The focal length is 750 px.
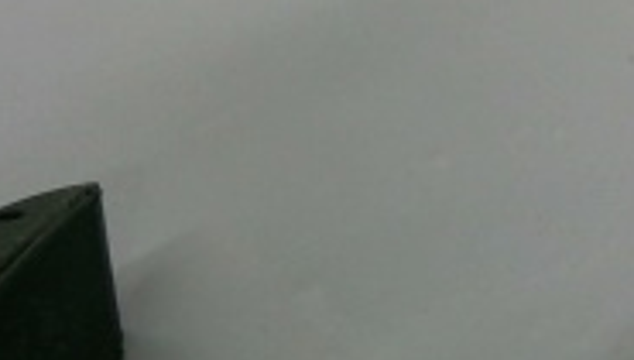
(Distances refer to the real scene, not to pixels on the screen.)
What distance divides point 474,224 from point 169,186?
0.146 ft

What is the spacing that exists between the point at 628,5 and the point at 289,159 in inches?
2.39

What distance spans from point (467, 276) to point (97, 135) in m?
0.059

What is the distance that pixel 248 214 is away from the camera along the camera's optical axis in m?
0.108

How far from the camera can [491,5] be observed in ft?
0.389

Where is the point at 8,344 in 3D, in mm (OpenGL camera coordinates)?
(-27, -15, -71)

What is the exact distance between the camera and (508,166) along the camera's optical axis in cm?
10.6

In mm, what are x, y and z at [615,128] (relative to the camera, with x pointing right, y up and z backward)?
(45, 8, -107)

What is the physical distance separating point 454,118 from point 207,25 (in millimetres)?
43

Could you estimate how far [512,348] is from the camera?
0.096 metres

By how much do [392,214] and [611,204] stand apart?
1.24 inches

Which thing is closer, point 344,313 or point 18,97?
point 344,313

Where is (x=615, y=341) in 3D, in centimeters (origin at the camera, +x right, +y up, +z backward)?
(3.9, -2.1, -9.4)

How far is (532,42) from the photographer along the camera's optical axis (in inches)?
4.51

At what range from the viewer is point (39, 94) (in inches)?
4.77

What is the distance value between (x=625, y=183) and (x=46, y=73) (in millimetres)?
90

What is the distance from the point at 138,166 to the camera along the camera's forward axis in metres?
0.114

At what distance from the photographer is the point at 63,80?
12.2 cm

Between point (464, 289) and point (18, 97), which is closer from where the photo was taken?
point (464, 289)

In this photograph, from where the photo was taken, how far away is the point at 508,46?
0.115 metres
